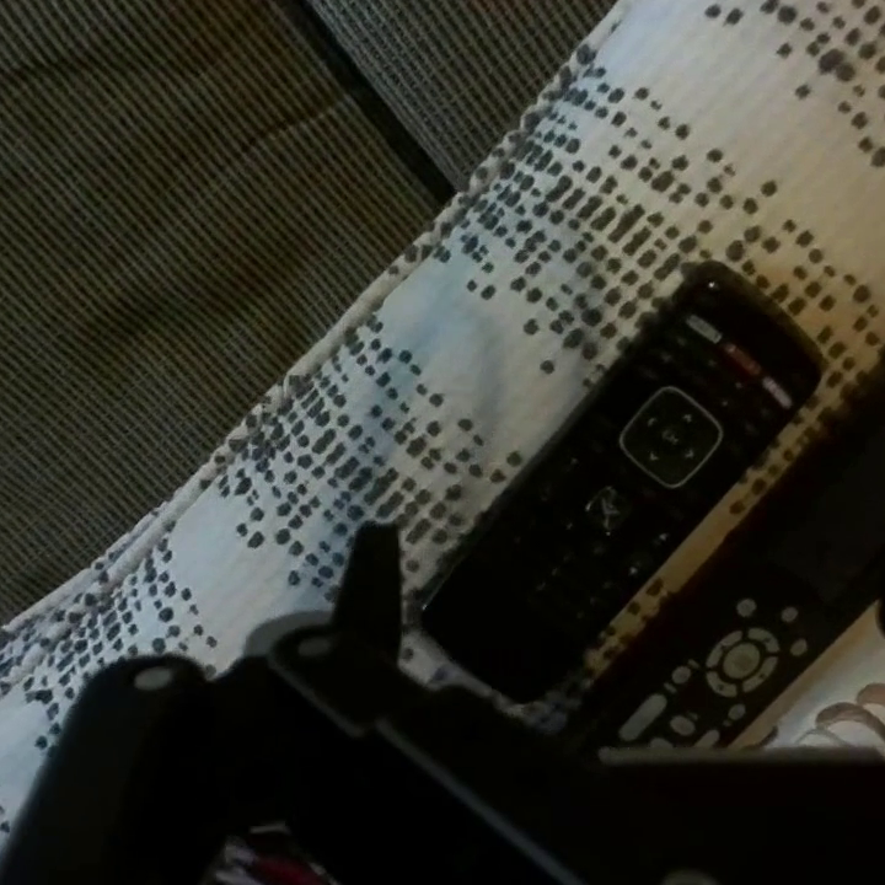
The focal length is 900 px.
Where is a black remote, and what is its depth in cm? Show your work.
Location: (687, 409)
Endpoints: (468, 669), (772, 306)
Apparent span = sqrt((772 - 468)**2 + (669 - 306)**2) = 473 px
True span ~ 15.0 cm
Distance from the camera = focal length * true span / apparent span = 900 * 15.0 / 473 = 28.5 cm
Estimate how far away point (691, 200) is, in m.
0.292
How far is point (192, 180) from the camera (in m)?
0.440
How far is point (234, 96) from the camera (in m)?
0.431
